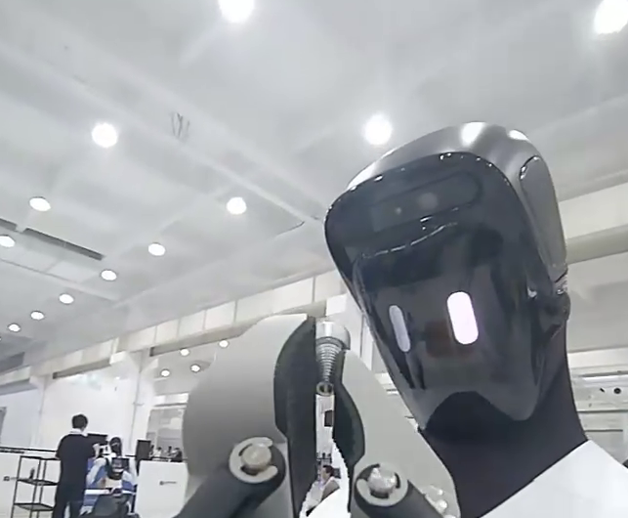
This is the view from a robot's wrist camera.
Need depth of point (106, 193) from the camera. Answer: 5.07 metres
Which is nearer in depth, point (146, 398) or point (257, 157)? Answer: point (257, 157)
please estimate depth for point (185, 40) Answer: 3.61 metres
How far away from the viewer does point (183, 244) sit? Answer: 5.93 metres
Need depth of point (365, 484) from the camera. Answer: 0.08 metres
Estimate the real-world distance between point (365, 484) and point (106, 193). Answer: 5.49 metres
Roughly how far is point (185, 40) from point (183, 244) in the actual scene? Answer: 2.77 metres
